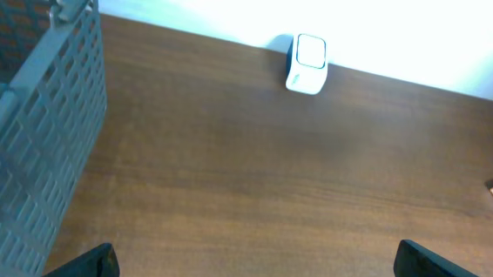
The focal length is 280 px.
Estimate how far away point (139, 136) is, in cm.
52.3
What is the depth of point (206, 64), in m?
0.662
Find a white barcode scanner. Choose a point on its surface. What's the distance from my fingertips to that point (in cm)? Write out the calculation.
Where the fingertips would meet: pixel (256, 257), depth ≈ 9.5 cm
White barcode scanner: pixel (307, 53), depth ≈ 65.9 cm
Forward = object depth - fingertip depth = 65.9 - 9.5 = 56.4 cm
Right of the fingertips ≈ 11.3 cm
Down from the fingertips ≈ -27.6 cm
Distance = √(forward² + right² + down²) = √(56.4² + 11.3² + (-27.6)²) = 63.8 cm
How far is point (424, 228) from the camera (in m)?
0.584
